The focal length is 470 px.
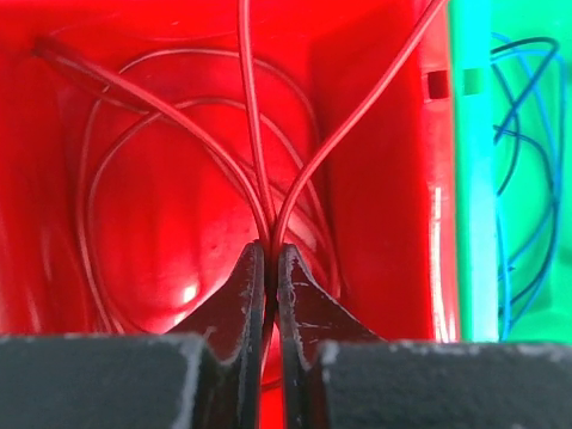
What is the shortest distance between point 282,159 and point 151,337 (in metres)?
0.15

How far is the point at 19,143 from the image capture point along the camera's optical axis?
4.66 inches

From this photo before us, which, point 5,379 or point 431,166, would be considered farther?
point 431,166

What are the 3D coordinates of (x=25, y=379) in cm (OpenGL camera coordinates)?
(-1.8, -1.2, -3.3)

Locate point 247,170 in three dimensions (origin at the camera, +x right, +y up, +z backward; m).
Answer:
(-0.015, 0.017, -0.183)

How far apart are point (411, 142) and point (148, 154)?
97 millimetres

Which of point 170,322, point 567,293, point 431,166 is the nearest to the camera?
point 431,166

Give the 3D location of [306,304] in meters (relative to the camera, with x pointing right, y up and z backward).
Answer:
(0.004, -0.018, -0.095)

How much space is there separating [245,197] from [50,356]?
0.498 feet

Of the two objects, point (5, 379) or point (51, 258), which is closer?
point (5, 379)

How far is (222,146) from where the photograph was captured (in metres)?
0.18

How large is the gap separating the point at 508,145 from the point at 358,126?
101 millimetres

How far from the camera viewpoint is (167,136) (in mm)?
173

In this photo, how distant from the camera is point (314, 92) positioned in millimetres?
184

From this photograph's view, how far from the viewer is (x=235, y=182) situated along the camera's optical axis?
0.18 meters

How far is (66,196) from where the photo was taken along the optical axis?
0.533ft

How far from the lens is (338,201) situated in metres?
0.18

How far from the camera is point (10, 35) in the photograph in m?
0.11

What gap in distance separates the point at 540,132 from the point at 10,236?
0.717 feet

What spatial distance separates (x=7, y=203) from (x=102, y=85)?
0.239ft

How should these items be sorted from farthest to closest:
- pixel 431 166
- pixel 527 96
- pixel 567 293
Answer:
pixel 567 293 > pixel 527 96 > pixel 431 166

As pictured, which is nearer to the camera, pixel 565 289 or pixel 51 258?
pixel 51 258

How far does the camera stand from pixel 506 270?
222 mm
